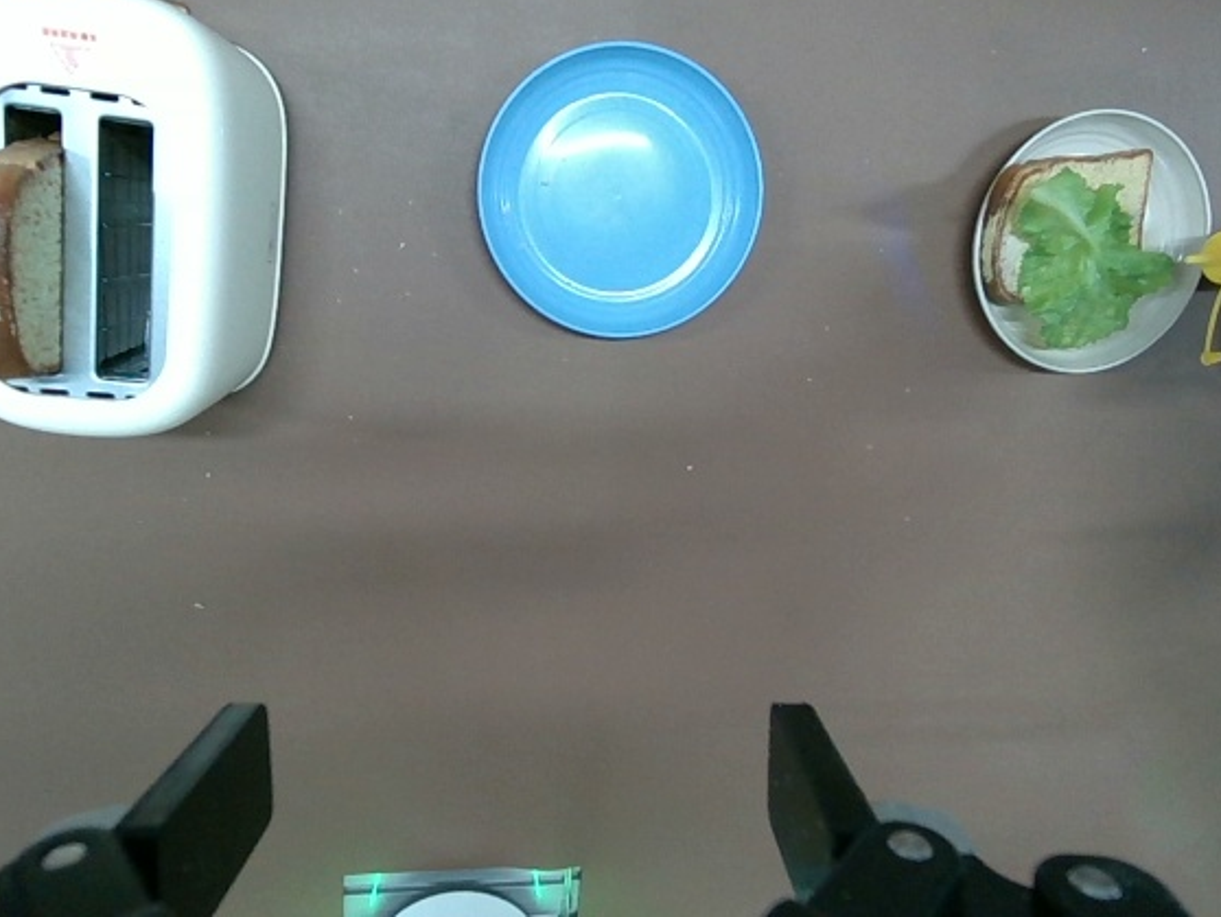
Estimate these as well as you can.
(1) For a 0.43 m opening, is the blue plate @ (620, 184) narrow enough? Reply YES or NO.
Solution: YES.
(2) Q: distance between the blue plate @ (620, 184) and the slice @ (12, 193)? Answer in m. Digits only.
Solution: 0.367
(3) Find which of the blue plate @ (620, 184) and the toaster @ (167, 119) lies farther from the camera.
Solution: blue plate
